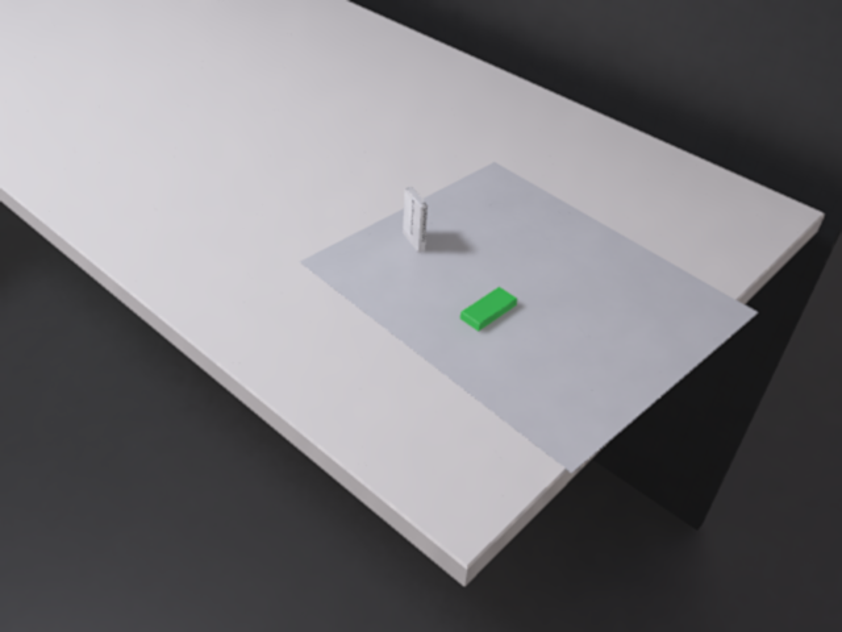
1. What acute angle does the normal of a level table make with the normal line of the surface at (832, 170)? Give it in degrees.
roughly 90 degrees
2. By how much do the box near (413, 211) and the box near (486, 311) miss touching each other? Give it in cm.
roughly 10.2 cm
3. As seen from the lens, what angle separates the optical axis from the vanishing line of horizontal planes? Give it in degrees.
roughly 42 degrees
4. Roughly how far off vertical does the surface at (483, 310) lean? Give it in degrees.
roughly 89 degrees
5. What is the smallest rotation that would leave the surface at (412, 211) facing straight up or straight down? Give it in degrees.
roughly 90 degrees
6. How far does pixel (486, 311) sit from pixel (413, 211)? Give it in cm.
roughly 14.4 cm
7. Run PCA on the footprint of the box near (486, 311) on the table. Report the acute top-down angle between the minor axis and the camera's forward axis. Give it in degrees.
roughly 45 degrees
